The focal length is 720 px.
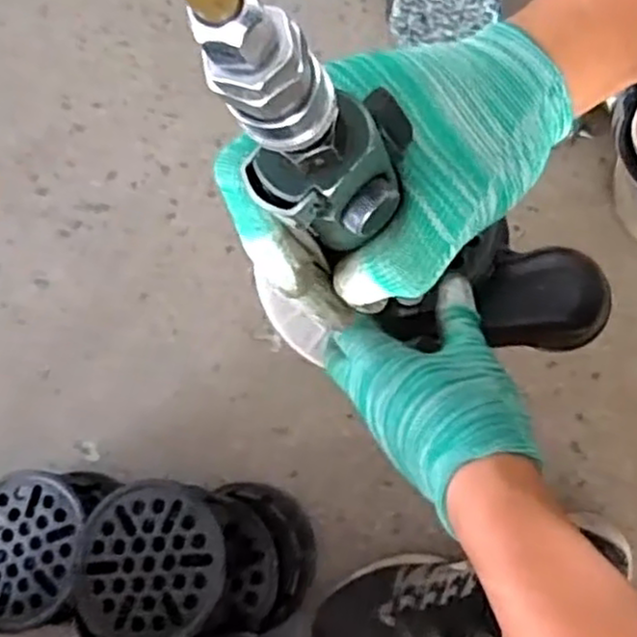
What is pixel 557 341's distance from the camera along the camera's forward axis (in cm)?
48.6

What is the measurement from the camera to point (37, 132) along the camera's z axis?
2.851 feet

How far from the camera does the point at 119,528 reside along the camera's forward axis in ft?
2.257

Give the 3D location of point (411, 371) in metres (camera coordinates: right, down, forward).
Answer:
(0.051, 0.027, 0.385)

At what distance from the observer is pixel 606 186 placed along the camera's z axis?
2.414 ft

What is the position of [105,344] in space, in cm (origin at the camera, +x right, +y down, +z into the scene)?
(-21.4, 2.1, 81.6)

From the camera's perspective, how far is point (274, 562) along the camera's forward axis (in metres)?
0.709

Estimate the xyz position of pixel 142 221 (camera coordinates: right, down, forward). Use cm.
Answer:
(-18.4, -11.0, 82.0)

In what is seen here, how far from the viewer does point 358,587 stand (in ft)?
2.275

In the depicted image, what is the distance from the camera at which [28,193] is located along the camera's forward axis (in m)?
0.857

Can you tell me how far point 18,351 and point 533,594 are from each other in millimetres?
672

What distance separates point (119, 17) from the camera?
0.873 metres

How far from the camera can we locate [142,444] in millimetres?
792

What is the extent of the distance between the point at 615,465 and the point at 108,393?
0.520 m
